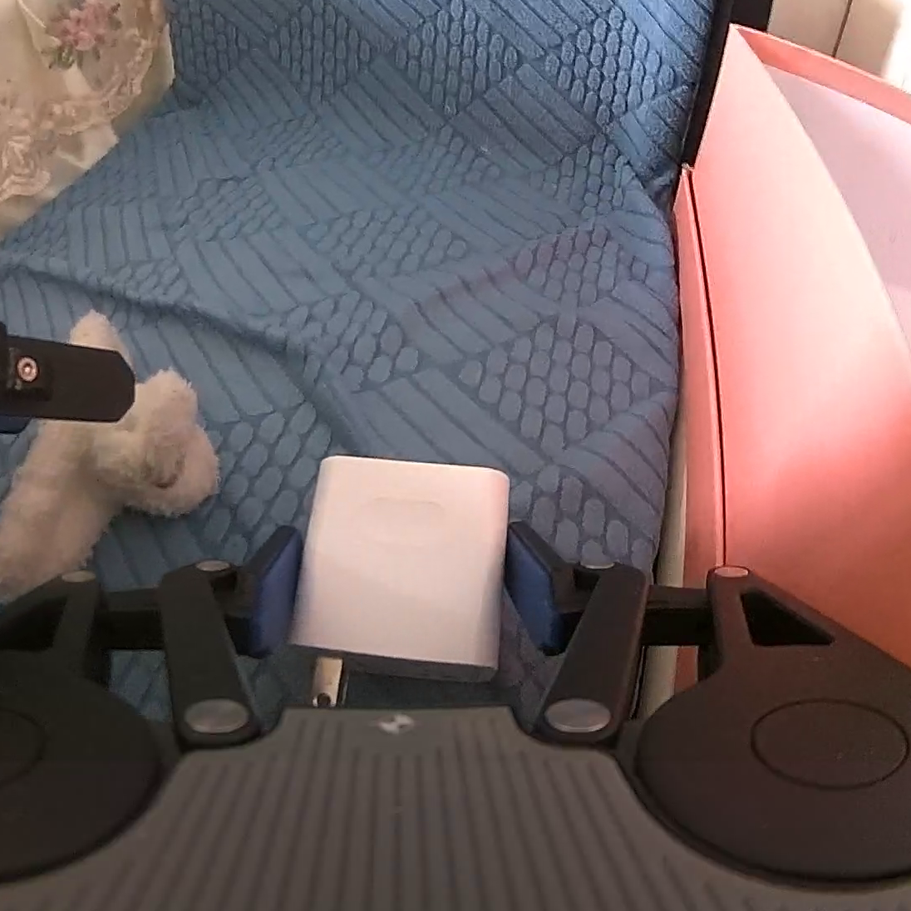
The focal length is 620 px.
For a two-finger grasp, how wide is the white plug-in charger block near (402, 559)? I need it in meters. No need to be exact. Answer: 0.04 m
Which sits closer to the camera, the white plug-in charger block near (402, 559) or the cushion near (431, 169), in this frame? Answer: the white plug-in charger block
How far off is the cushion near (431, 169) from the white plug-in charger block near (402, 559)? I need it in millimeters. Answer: 278 mm
